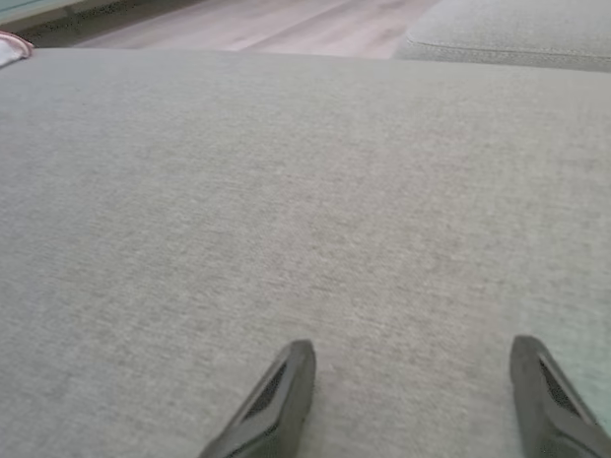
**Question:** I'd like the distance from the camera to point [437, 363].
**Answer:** Roughly 10.1 cm from the viewpoint.

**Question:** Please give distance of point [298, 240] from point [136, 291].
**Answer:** Approximately 4.6 cm.

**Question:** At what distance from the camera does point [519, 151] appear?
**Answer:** It's roughly 17.3 cm from the lens.

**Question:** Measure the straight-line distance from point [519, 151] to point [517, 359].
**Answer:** About 10.7 cm.

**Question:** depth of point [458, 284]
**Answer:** The camera is 12.0 cm from point [458, 284].

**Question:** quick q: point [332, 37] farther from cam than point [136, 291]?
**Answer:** yep

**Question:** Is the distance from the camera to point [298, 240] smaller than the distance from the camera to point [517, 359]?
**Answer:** nope

